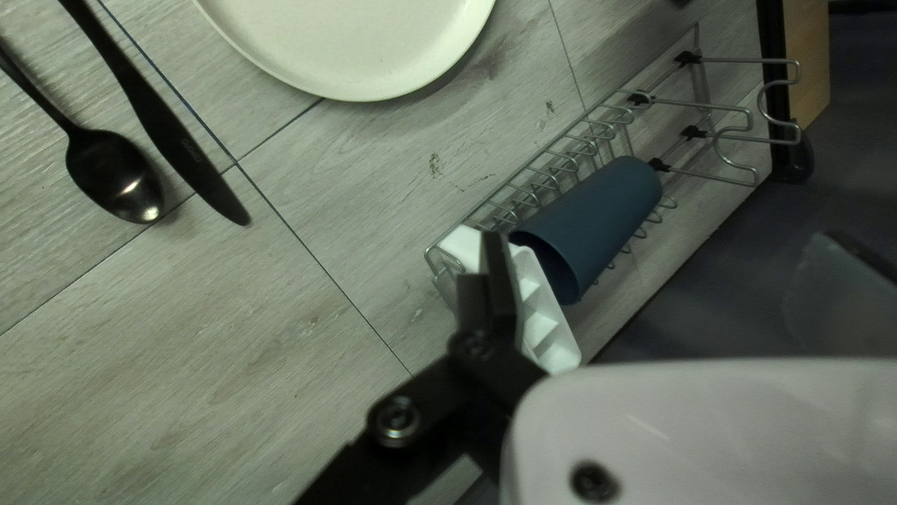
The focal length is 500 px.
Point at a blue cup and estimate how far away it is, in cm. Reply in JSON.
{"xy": [577, 232], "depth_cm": 44.4}
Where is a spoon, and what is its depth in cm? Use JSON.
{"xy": [110, 170], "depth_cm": 31.4}
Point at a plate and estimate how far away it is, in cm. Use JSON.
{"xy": [353, 49], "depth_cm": 37.7}
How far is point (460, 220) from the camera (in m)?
0.48
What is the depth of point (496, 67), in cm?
45.1
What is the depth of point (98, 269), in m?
0.34
